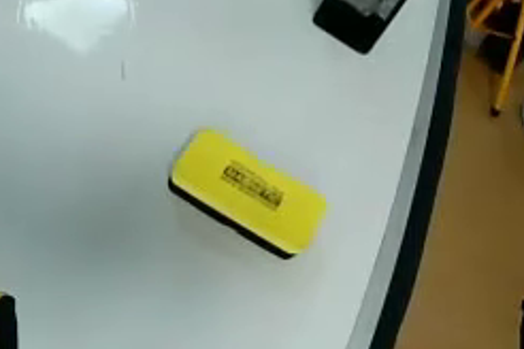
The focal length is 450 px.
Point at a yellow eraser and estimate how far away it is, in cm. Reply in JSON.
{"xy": [218, 175], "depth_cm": 31.2}
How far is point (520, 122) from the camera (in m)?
1.80
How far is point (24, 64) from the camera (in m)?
0.34
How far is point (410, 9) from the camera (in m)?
0.56
